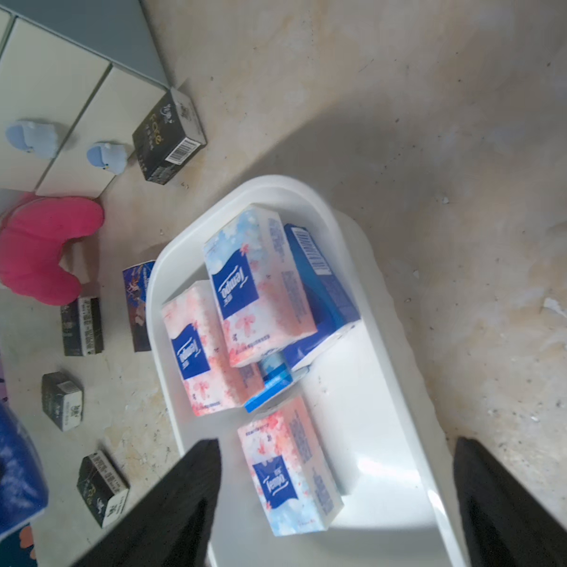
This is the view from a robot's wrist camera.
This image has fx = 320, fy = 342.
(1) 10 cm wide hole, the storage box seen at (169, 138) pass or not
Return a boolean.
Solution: True
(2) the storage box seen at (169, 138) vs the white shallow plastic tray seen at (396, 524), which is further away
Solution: The storage box
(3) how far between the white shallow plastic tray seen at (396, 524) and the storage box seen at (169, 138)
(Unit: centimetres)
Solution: Approx. 31.6 cm
